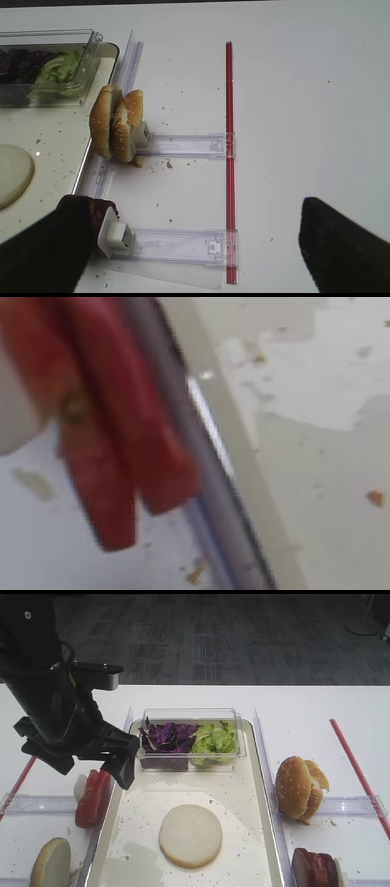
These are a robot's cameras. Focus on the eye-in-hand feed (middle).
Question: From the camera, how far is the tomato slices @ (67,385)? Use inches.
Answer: Approximately 6.8in.

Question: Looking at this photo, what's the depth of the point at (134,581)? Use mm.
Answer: Approximately 253mm.

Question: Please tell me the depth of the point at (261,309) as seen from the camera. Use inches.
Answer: The point at (261,309) sits about 8.7in away.

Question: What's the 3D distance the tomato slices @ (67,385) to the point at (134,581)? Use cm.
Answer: roughly 10.0cm

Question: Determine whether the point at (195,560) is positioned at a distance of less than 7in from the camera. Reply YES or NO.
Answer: NO

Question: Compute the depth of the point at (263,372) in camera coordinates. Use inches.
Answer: The point at (263,372) sits about 8.9in away.

